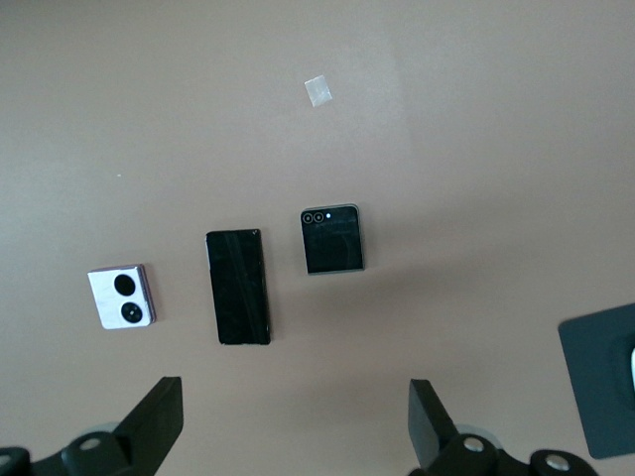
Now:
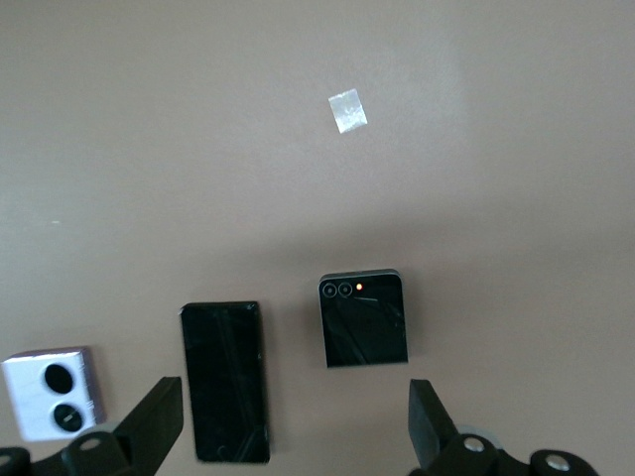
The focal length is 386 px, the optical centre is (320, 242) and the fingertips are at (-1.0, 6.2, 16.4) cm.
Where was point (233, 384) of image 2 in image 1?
[243, 288]
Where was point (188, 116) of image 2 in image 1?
[206, 97]
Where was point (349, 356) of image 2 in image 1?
[323, 265]
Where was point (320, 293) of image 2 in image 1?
[302, 220]
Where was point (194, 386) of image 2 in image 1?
[216, 290]
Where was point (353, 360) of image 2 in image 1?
[326, 268]
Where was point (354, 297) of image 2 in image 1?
[325, 223]
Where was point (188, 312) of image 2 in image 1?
[210, 237]
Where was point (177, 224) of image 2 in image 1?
[202, 174]
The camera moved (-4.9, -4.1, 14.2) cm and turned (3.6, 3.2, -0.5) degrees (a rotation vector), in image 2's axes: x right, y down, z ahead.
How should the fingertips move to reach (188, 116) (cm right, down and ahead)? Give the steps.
Same point in image 1: (206, 97)
Lens distortion: small
Corrected for the turn = (206, 97) rotated by (-3.6, -3.2, 0.5) degrees = (186, 121)
Parallax in y = 121 − 116 = 5 px, too small to triangulate
Estimated depth ≈ 32.5 cm
Right of the camera ≈ -11.3 cm
Down from the camera ≈ -10.7 cm
Offset = (right, down, depth) − fingertips = (-11.3, -10.7, 32.5) − (-1.0, 6.2, 16.4) = (-10.3, -16.9, 16.1) cm
If I closed now, would that point be between the fingertips? no
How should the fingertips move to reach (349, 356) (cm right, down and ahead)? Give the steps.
Same point in image 1: (323, 265)
Lens distortion: small
Corrected for the turn = (323, 265) rotated by (-3.6, -3.2, 0.5) degrees = (301, 289)
Parallax in y = 289 − 356 = -67 px
Pixels from centre = 289 − 242 = 47 px
Depth = (focal length × move down − pixels from centre × move ahead) ÷ parallax = (386 × (-4.1) − 47 × 14.2) ÷ (-67) = (-1582.6 − 667.4) ÷ (-67) = -2250 ÷ (-67) = 33.6 cm
Right of the camera = (x − centre x) × depth ÷ focal length = (349 − 320) × 33.6 ÷ 386 = 2.5 cm
Down from the camera = (y − centre y) × depth ÷ focal length = (356 − 242) × 33.6 ÷ 386 = 9.9 cm
Offset = (right, down, depth) − fingertips = (2.5, 9.9, 33.6) − (-1.0, 6.2, 16.4) = (3.5, 3.7, 17.2) cm
If I closed now, would that point be between the fingertips? no
